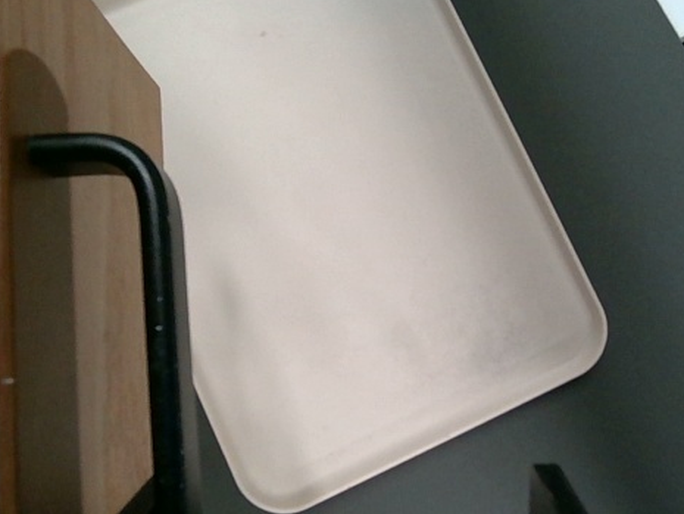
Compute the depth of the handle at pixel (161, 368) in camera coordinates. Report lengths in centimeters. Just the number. 12.7
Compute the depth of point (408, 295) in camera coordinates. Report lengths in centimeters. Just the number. 38.3
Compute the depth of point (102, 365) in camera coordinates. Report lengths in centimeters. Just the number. 17.2
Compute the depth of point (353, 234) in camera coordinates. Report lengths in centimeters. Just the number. 39.1
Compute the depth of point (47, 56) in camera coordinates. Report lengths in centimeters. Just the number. 16.3
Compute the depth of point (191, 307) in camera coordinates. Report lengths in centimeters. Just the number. 38.9
